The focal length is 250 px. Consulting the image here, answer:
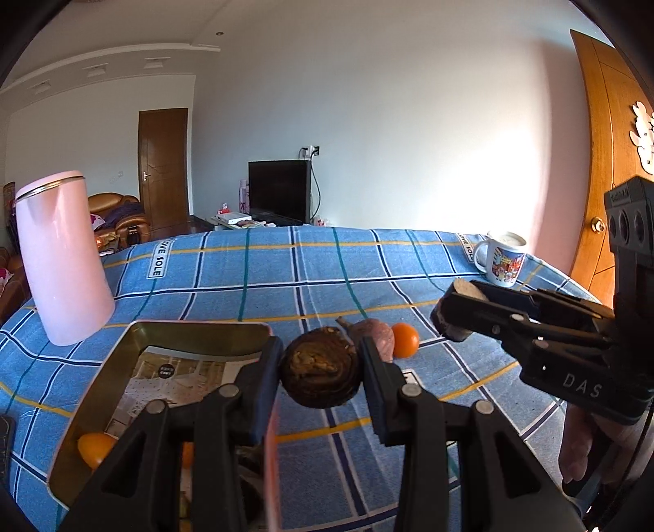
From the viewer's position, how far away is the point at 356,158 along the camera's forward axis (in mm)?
1411

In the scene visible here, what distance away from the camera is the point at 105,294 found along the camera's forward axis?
0.261 meters

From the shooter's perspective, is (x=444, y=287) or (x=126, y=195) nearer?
(x=444, y=287)

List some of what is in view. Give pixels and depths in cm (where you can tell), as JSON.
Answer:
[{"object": "printed mug", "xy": [502, 264], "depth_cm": 39.0}, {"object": "pink kettle", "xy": [61, 257]}, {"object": "small orange fruit", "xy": [95, 448]}, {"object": "open tin", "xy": [196, 327], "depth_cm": 21.0}, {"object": "stem", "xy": [374, 334]}]

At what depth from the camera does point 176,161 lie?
3366 mm

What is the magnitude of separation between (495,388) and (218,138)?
3436 mm

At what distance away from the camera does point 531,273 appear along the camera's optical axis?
15.53 inches

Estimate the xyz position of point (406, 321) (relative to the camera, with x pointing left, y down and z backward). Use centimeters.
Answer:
(-11.0, 5.2, -30.4)

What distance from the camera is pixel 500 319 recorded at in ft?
0.347

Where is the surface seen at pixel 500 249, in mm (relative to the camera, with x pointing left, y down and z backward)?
(-344, -58, -384)

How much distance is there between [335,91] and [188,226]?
10.772 feet

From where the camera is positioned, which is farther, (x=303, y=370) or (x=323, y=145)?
(x=323, y=145)

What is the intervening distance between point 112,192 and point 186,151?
58.83 inches

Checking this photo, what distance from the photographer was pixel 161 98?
8.617ft

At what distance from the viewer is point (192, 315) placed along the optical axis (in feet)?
0.951

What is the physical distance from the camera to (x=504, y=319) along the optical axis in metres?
0.104

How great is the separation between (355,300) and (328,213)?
1.461m

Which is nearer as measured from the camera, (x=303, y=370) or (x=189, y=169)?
(x=303, y=370)
